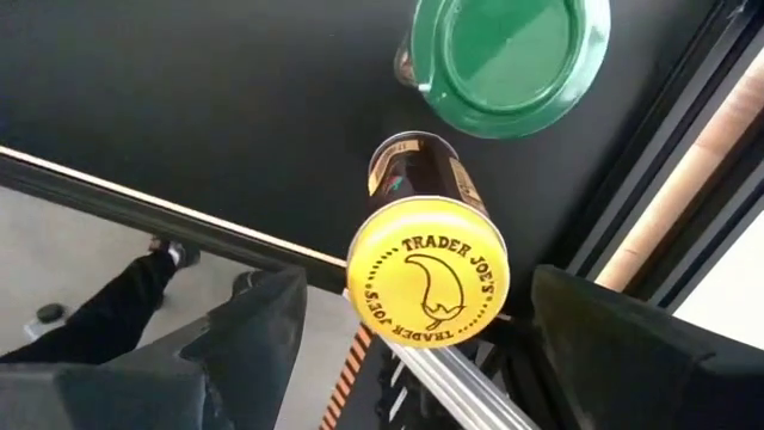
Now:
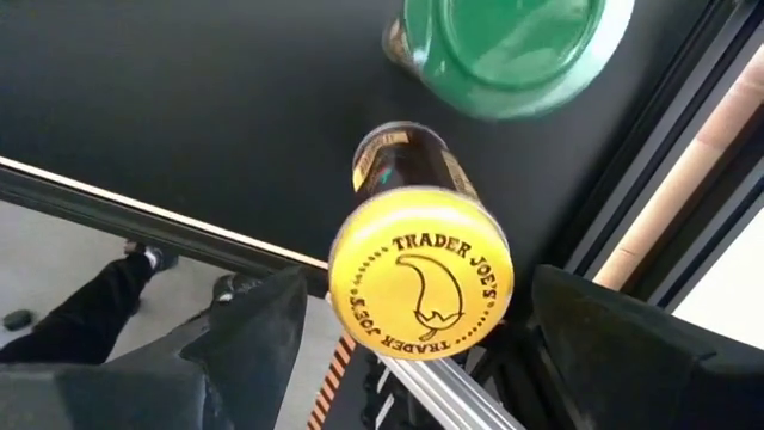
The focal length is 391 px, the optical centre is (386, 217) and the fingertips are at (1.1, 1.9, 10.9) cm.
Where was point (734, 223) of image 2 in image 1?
[734, 226]
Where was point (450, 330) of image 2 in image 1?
[453, 321]
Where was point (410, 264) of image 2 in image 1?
[417, 262]
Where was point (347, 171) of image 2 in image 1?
[364, 174]
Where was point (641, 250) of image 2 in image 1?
[645, 250]
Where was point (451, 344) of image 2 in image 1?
[454, 334]
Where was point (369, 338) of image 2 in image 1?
[381, 327]
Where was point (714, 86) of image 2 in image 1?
[712, 94]
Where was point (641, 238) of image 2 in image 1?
[645, 238]
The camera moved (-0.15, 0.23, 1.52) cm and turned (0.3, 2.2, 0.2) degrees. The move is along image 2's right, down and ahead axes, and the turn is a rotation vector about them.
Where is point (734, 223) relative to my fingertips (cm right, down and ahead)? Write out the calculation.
Match in image 1: (734, 226)
Lens distortion: small
Without the rotation = (734, 226) rotated by (-0.3, -2.2, -0.2) degrees = (708, 227)
Parallax in x = 708 − 734 = -26 px
Pixels from centre = 708 − 386 = 322 px
Depth = (focal length × move right − pixels from centre × move ahead) ÷ parallax = (391 × (-0.15) − 322 × 1.52) ÷ (-26) = (-58.65 − 489.44) ÷ (-26) = -548.09 ÷ (-26) = 21.1 cm
Right of the camera ≈ 19.1 cm
Down from the camera ≈ 0.4 cm
From the fingertips = (right, down, depth) − fingertips = (19.1, 0.4, 21.1) − (1.1, 1.9, 10.9) = (18.0, -1.5, 10.2) cm
Between the fingers? no
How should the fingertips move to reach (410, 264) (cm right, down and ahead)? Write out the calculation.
Match in image 1: (417, 262)
Lens distortion: small
Without the rotation = (417, 262) rotated by (-0.3, -2.2, -0.2) degrees = (402, 264)
Parallax in x = 402 − 410 = -8 px, too small to triangulate
Depth by eye ≈ 8.2 cm
Right of the camera = (x − centre x) × depth ÷ focal length = (410 − 386) × 8.2 ÷ 391 = 0.5 cm
Down from the camera = (y − centre y) × depth ÷ focal length = (264 − 217) × 8.2 ÷ 391 = 1.0 cm
From the fingertips = (right, down, depth) − fingertips = (0.5, 1.0, 8.2) − (1.1, 1.9, 10.9) = (-0.6, -0.9, -2.7) cm
Between the fingers? maybe
